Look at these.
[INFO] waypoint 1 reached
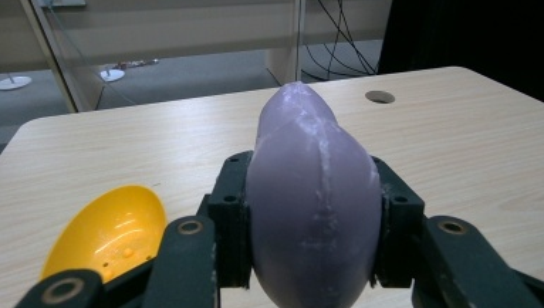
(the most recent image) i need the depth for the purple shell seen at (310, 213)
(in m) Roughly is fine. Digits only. 0.06
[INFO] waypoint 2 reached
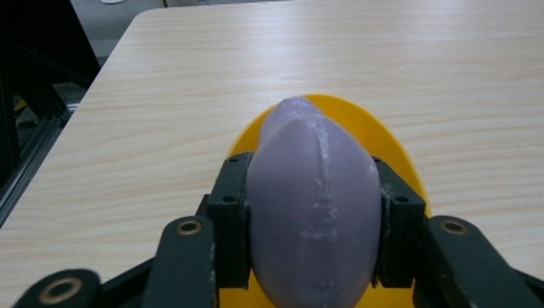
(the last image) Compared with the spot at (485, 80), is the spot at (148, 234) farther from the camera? no
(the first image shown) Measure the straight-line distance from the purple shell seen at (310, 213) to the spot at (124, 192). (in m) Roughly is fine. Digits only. 0.23
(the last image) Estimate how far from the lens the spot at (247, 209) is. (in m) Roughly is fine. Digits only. 0.08
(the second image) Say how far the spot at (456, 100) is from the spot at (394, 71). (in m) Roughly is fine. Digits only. 0.06
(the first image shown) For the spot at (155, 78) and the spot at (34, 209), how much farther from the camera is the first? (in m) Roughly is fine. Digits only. 2.20
